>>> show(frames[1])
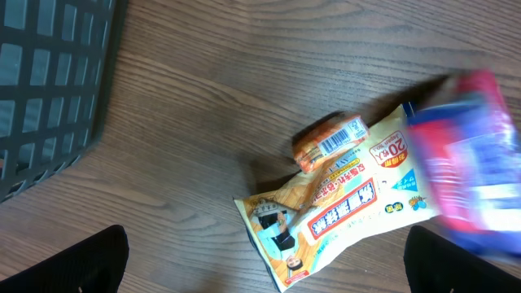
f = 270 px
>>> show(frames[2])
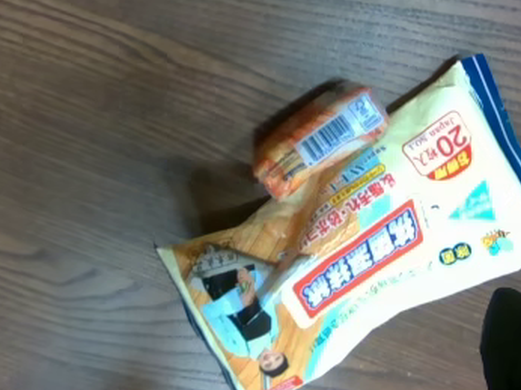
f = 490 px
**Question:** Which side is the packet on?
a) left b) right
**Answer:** b) right

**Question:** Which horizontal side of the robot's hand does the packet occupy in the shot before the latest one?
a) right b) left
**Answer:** a) right

